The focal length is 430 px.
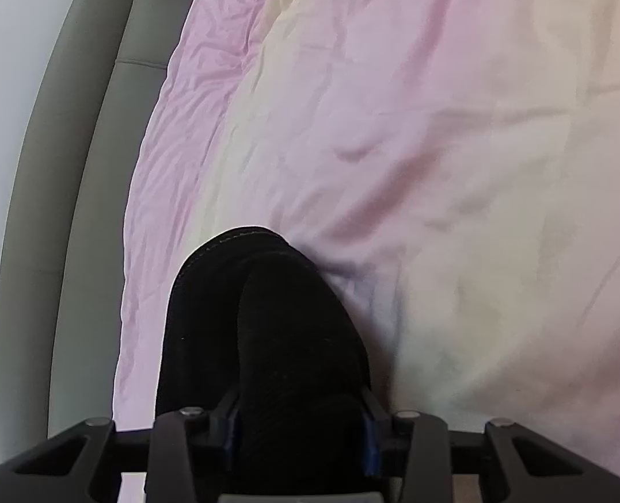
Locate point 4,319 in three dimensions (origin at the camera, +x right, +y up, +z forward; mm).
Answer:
(-944, -186, 1072)

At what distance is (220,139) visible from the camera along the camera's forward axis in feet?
1.78

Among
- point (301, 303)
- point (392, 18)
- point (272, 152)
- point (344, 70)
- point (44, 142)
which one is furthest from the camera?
point (44, 142)

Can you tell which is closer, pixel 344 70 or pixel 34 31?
pixel 344 70

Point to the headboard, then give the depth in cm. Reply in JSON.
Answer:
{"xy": [75, 192], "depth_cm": 105.4}

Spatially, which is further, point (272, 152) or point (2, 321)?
point (2, 321)

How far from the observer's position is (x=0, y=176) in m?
1.08

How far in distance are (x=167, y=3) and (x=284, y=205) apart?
1.04m

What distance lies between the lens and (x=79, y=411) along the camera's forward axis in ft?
3.66

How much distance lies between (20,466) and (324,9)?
14.39 inches

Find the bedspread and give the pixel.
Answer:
(478, 164)

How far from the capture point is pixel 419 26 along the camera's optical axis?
0.19m

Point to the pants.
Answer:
[260, 307]

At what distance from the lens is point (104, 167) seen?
1.03 m

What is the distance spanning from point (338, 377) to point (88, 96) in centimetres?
118.3

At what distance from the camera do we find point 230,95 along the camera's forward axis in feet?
2.09

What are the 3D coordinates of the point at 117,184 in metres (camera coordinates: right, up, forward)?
(-0.500, 0.183, 1.038)

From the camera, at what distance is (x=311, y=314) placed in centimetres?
14.2

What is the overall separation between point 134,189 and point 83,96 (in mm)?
480

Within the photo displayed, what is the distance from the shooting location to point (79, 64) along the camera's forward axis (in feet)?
3.27
